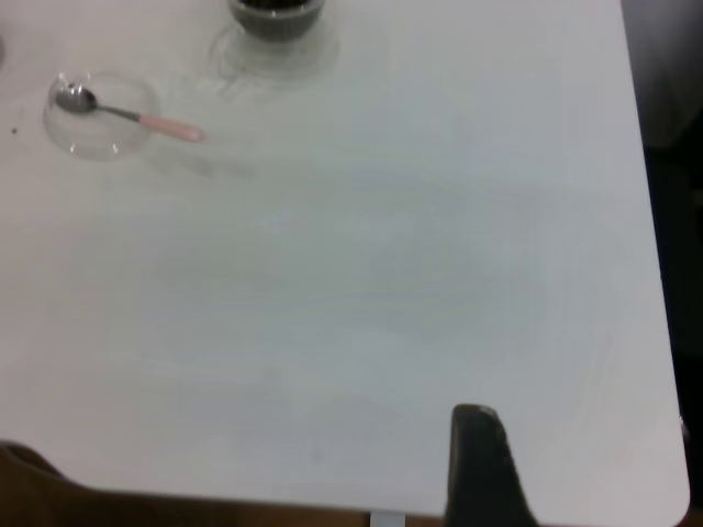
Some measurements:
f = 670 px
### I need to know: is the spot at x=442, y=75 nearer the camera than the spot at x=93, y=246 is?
no

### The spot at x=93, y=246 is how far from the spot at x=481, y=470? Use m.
About 0.446m apart.

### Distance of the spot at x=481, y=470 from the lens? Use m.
I'd estimate 0.099m.

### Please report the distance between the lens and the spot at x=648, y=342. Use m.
Estimated at 0.493m.

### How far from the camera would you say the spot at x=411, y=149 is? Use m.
Somewhere near 0.549m.

